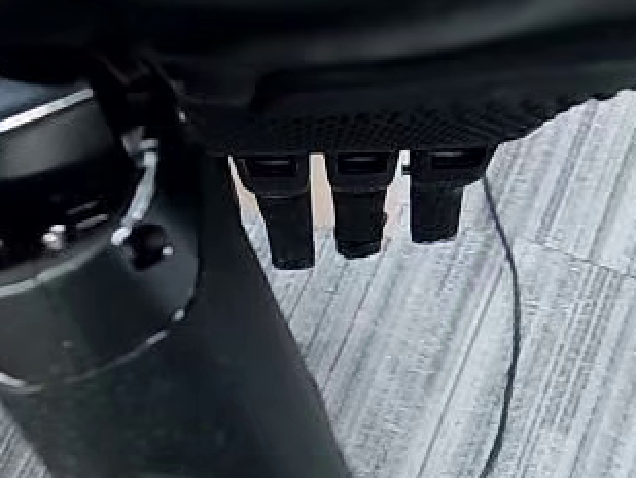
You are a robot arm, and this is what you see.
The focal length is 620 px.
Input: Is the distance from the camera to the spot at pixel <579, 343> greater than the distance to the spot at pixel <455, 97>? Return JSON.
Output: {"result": true}
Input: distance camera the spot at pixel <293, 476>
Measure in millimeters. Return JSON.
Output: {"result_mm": 91}
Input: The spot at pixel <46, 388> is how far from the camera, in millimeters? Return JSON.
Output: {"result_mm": 70}
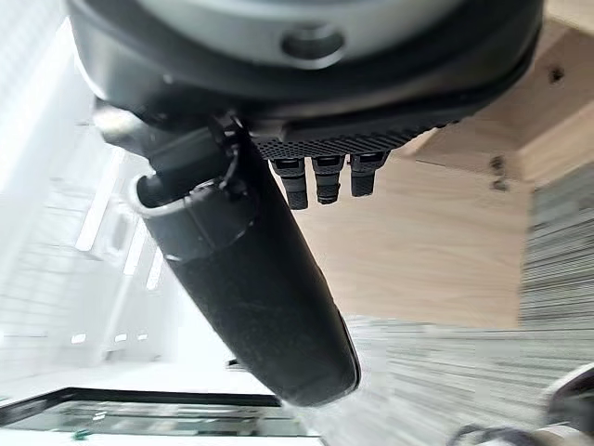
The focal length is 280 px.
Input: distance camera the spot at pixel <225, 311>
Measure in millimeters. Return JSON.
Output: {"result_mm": 66}
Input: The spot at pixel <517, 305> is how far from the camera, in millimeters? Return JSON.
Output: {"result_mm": 700}
